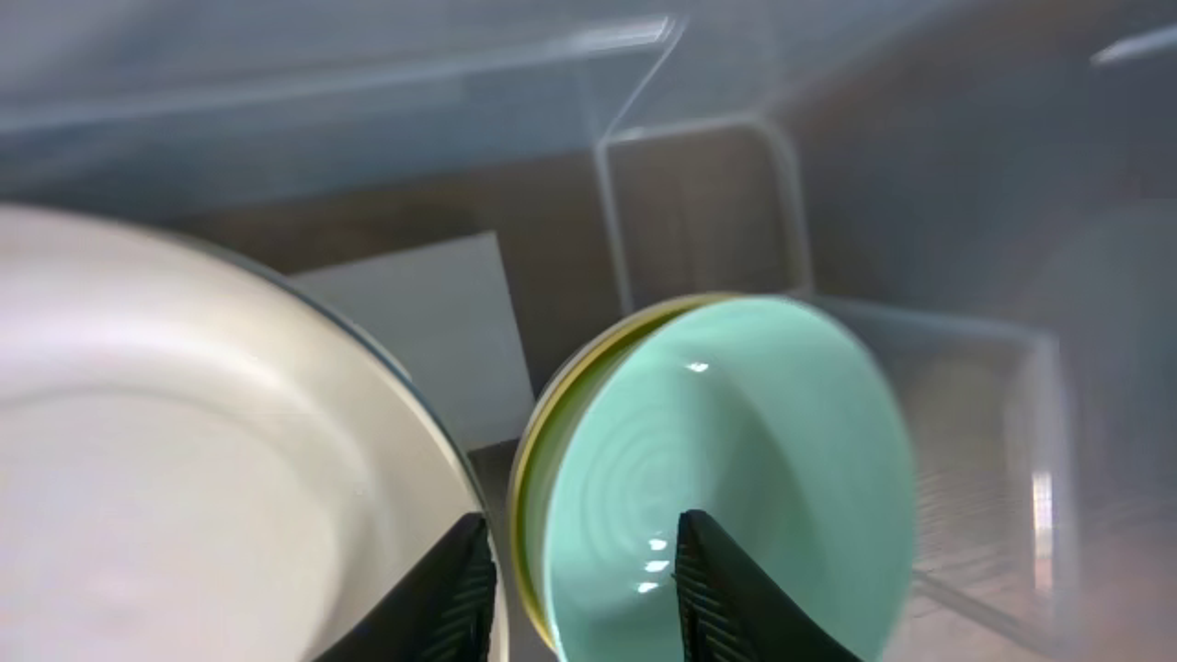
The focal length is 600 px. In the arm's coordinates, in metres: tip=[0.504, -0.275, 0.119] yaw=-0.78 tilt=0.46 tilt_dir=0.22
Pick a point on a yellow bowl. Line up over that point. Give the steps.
Yellow bowl: at (565, 396)
Where the gripper would land: (501, 403)
Gap right in the picture ≈ 0.011 m
Gap up in the picture ≈ 0.011 m
Picture right, in the arm's axes = (cos(yaw), sin(yaw)) = (cos(-0.78), sin(-0.78)) = (0.711, -0.703)
Picture up, in the arm's axes = (-sin(yaw), cos(yaw)) = (0.703, 0.711)
Move = gap right · picture right + gap up · picture up = 0.011 · (0.711, -0.703) + 0.011 · (0.703, 0.711) = (0.016, 0.000) m
Goal = tip + move = (0.504, -0.275) + (0.016, 0.000) = (0.520, -0.275) m
Distance to move = √(0.016² + 0.000²) = 0.016 m
Lined up before the move (within 0.02 m)? 0.016 < 0.02, so yes
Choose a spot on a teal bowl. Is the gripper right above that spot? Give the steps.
Teal bowl: at (742, 422)
Where the gripper would land: (501, 403)
Gap right in the picture ≈ 0.078 m
Gap up in the picture ≈ -0.005 m
Picture right, in the arm's axes = (cos(yaw), sin(yaw)) = (cos(-0.78), sin(-0.78)) = (0.711, -0.703)
Picture up, in the arm's axes = (-sin(yaw), cos(yaw)) = (0.703, 0.711)
Move = gap right · picture right + gap up · picture up = 0.078 · (0.711, -0.703) + (-0.005) · (0.703, 0.711) = (0.052, -0.058) m
Goal = tip + move = (0.504, -0.275) + (0.052, -0.058) = (0.556, -0.333) m
Distance to move = √(0.052² + (-0.058)²) = 0.078 m
Lined up (within 0.02 m)? 0.078 ≥ 0.02, so no
